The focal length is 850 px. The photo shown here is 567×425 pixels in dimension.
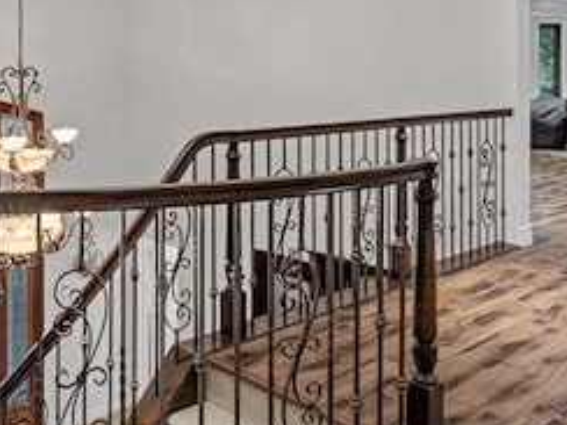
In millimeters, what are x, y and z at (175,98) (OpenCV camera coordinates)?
(-1134, -1192, 8689)

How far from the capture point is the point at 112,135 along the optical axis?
9042 mm

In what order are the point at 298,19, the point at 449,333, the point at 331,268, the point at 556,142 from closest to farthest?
the point at 331,268 → the point at 449,333 → the point at 298,19 → the point at 556,142

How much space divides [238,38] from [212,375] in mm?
4501

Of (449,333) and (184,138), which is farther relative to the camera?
(184,138)

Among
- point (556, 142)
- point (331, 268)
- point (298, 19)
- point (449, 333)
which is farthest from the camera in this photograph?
point (556, 142)

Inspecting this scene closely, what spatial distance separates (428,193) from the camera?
3.11m

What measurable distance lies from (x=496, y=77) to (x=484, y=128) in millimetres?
387

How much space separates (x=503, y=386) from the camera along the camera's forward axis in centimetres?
388

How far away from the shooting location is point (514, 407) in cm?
367

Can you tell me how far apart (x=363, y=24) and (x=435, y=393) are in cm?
444

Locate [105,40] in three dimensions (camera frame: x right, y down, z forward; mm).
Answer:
(-1917, -1853, 8836)

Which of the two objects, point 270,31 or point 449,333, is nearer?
point 449,333

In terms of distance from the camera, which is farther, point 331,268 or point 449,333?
point 449,333

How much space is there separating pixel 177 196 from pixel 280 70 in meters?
5.60

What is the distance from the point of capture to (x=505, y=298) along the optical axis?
208 inches

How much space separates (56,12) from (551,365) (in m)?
6.11

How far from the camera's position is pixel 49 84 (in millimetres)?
8384

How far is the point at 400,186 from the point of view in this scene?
3.03 meters

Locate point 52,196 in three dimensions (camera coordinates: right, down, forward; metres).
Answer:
(-0.61, -0.04, 2.17)

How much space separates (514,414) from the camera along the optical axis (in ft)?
11.8

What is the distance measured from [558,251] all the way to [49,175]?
489 cm

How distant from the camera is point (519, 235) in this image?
22.0ft
